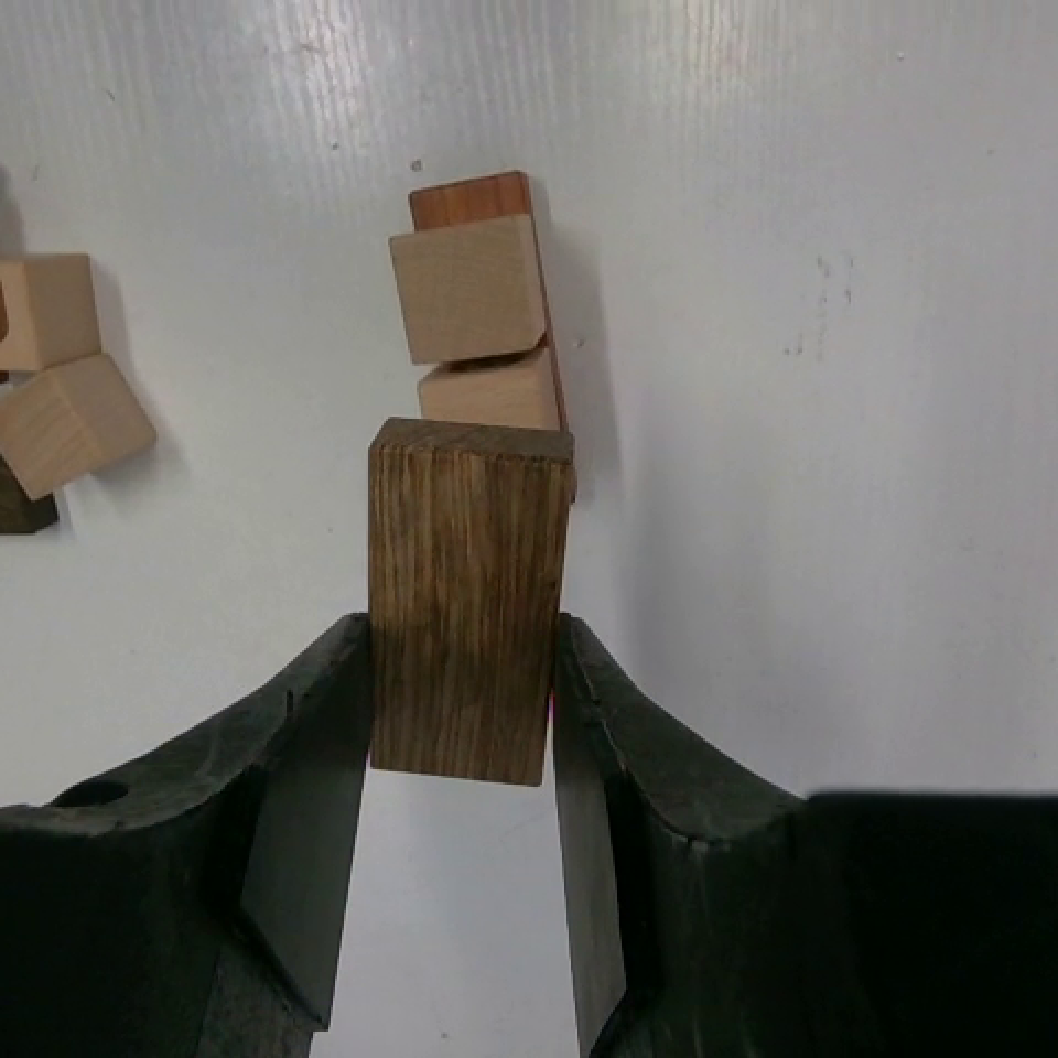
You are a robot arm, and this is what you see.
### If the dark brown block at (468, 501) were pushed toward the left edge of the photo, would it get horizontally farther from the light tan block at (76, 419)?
no

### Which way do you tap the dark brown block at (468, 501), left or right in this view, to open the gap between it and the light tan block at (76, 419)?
right

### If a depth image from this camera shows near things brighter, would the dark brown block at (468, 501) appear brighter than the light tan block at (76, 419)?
yes

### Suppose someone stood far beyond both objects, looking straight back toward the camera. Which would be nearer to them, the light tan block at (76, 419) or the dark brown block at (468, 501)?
the light tan block

